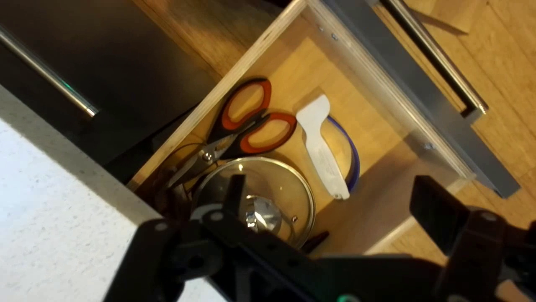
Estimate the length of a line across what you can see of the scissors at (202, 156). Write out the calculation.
Actual span ~ 17.1 cm
Endpoints: (166, 183), (266, 111)
Apparent span = sqrt((266 - 166)**2 + (183 - 111)**2) = 123 px
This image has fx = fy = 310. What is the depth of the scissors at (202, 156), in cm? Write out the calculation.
Depth = focal length * actual span / apparent span = 310 * 17.1 / 123 = 43.1 cm
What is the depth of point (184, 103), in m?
0.665
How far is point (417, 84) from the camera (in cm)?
27.9
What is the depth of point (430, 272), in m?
0.088
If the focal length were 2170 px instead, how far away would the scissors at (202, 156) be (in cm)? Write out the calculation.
Depth = focal length * actual span / apparent span = 2170 * 17.1 / 123 = 301.7 cm
